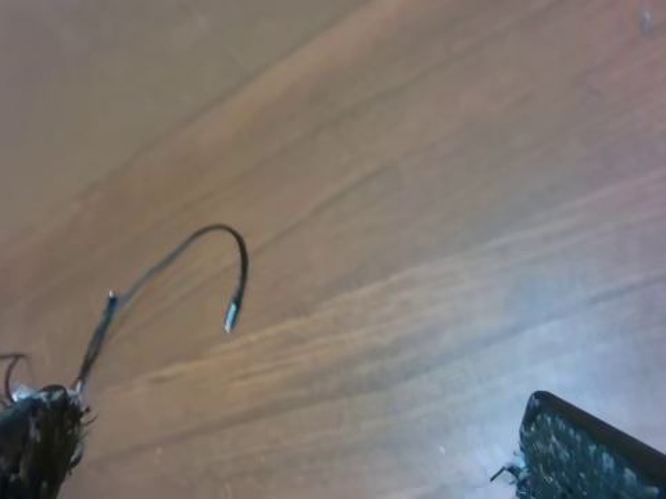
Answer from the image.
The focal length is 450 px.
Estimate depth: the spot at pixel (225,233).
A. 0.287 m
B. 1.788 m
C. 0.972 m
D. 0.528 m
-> D.
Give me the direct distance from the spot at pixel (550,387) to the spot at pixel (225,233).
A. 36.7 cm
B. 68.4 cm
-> A.
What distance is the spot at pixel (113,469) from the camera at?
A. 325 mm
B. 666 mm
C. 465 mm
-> C.
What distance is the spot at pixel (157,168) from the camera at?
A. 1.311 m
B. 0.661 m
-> B.
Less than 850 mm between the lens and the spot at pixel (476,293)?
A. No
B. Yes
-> B.
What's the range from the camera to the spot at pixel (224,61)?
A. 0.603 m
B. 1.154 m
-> A.
